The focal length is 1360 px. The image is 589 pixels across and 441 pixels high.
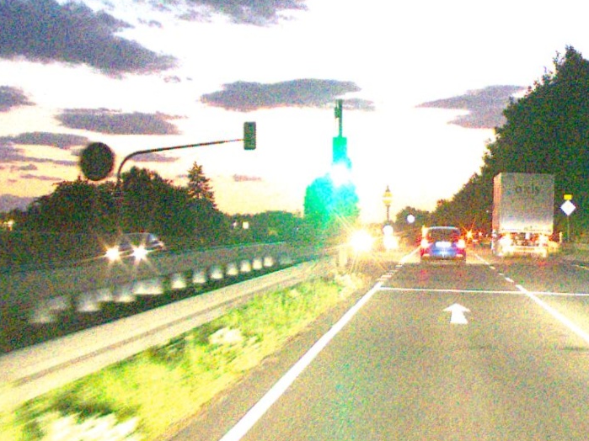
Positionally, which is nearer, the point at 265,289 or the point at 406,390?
the point at 406,390

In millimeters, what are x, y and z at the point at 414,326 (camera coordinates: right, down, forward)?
(1754, 1484, 19976)

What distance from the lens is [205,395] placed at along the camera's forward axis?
11397mm

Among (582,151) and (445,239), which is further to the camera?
(582,151)

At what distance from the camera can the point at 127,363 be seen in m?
11.2

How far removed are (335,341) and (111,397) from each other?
7763mm

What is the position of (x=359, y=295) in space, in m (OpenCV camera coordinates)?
(1.33, 1.47, 27.78)

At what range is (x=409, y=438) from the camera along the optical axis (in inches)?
383

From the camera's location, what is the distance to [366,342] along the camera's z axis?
17379 mm

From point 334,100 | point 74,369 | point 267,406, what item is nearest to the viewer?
point 74,369

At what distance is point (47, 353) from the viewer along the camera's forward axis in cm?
877

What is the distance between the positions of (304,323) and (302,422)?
8.69 m

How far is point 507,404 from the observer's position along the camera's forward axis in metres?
11.6

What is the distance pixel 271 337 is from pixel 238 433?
5.94 metres

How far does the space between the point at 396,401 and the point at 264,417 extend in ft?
5.02

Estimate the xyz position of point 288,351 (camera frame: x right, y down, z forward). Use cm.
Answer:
(-6, 147, 1611)

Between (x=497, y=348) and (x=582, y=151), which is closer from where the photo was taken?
(x=497, y=348)

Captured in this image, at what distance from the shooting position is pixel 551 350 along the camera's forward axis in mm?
16525

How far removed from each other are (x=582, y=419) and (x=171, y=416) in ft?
10.6

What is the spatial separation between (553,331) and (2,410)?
12.7m

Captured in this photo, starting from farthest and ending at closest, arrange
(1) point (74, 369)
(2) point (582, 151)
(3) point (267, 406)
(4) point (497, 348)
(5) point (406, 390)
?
(2) point (582, 151) > (4) point (497, 348) > (5) point (406, 390) > (3) point (267, 406) > (1) point (74, 369)

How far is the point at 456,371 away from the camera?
14122 mm

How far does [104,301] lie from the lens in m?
13.0
